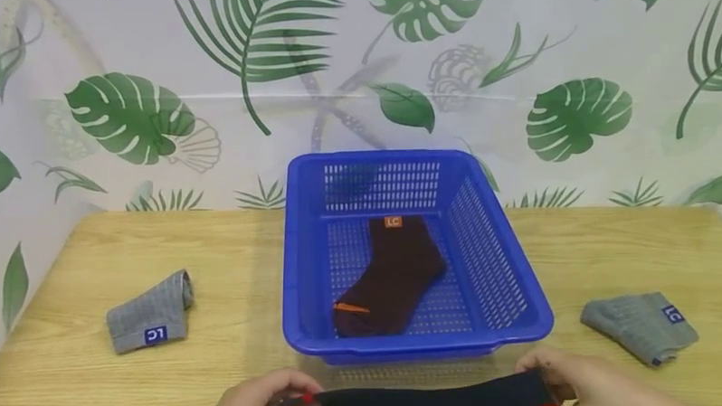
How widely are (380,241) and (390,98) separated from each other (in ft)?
0.704

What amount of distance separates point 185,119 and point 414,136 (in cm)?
30.9

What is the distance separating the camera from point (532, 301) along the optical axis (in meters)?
0.471

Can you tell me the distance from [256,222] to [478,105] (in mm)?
371

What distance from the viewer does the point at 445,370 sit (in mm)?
513

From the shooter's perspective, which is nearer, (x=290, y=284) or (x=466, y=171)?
(x=290, y=284)

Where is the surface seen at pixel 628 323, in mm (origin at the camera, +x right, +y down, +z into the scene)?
(320, 159, 544)

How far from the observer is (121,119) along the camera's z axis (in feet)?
2.010

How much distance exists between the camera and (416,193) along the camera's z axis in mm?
711

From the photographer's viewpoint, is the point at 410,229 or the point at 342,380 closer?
the point at 342,380

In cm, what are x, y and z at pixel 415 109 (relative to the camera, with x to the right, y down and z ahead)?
(7.4, -13.9, 64.1)

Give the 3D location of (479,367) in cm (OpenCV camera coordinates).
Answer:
(13.3, 20.3, 50.9)

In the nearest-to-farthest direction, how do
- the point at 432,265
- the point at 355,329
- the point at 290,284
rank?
1. the point at 290,284
2. the point at 355,329
3. the point at 432,265

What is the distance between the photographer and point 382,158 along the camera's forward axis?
0.688 metres

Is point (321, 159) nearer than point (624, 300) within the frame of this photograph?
No

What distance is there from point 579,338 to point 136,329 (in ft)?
1.719

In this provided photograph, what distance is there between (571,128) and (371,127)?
28.0cm

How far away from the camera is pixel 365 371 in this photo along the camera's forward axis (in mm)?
508

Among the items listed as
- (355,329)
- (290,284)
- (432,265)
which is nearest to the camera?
(290,284)

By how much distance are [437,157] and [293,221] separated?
24.6 cm

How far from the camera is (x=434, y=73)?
603 mm

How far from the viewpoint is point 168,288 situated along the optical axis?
555 mm

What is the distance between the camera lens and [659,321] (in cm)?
55.4
